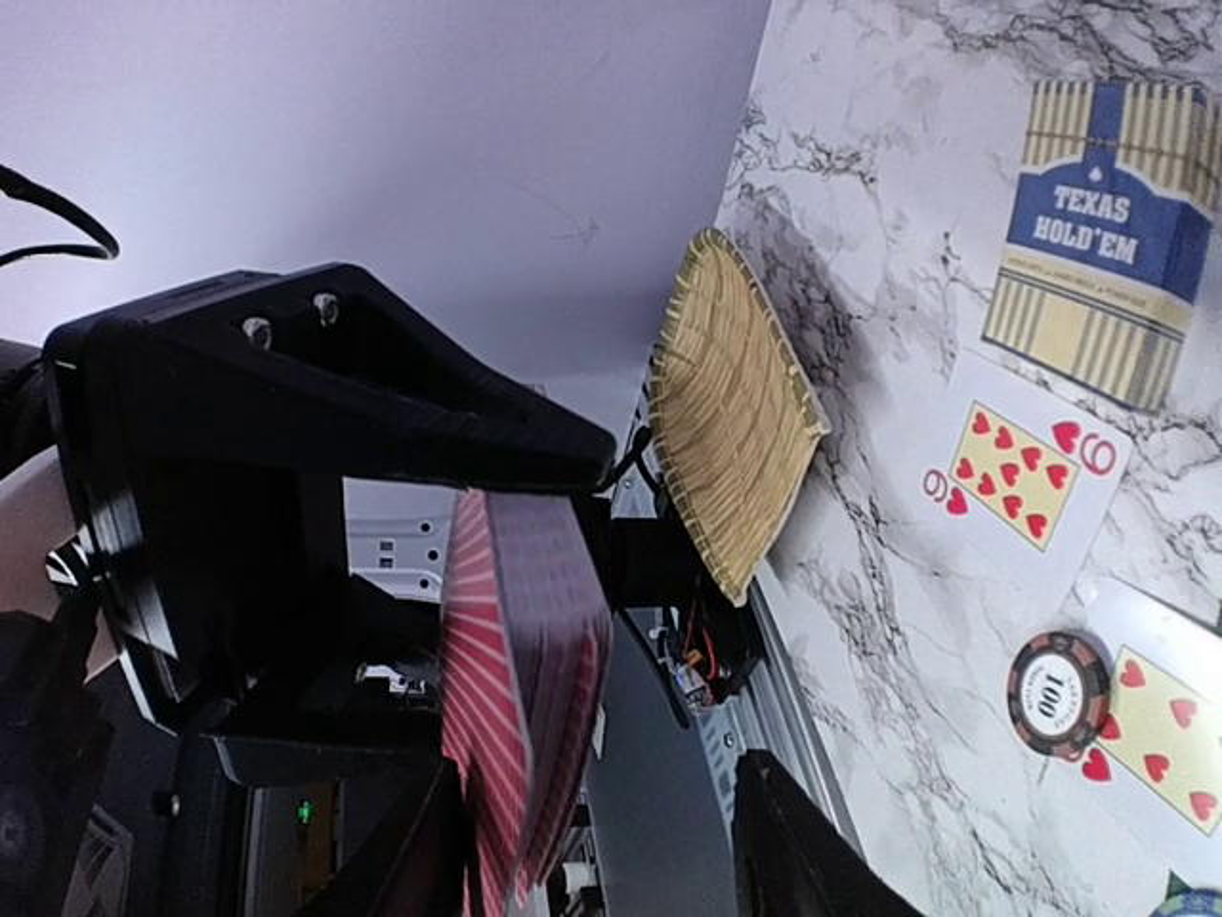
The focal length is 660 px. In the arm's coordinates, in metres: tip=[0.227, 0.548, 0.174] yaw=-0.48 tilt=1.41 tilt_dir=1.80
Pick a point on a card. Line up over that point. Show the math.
Card: pixel (1020, 476)
Going straight down, the gripper lands at: (602, 786)
Error right in the picture ~ -0.035 m (measured in the arm's xy plane; from this camera angle, the point appears right of the landing spot)
Error up in the picture ~ 0.076 m
Picture right, in the arm's axes = (cos(yaw), sin(yaw)) = (cos(-0.48), sin(-0.48)) = (0.887, -0.462)
Picture up, in the arm's axes = (-sin(yaw), cos(yaw)) = (0.462, 0.887)
Move = error right * picture right + error up * picture up = -0.035 * (0.887, -0.462) + 0.076 * (0.462, 0.887) = (0.004, 0.084) m
New position = tip + move = (0.227, 0.548) + (0.004, 0.084) = (0.231, 0.632) m
Distance to move = sqrt(0.004**2 + 0.084**2) = 0.084 m
Lined up before moving (within 0.02 m)? 0.084 >= 0.02, so no
